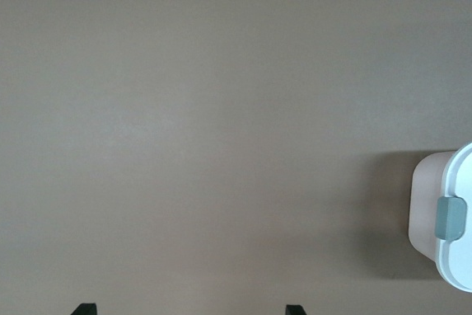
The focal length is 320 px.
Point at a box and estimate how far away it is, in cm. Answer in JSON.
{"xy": [447, 218], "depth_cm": 47.1}
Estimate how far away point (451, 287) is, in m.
0.644
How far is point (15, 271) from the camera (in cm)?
69.4
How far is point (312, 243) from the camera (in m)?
0.648
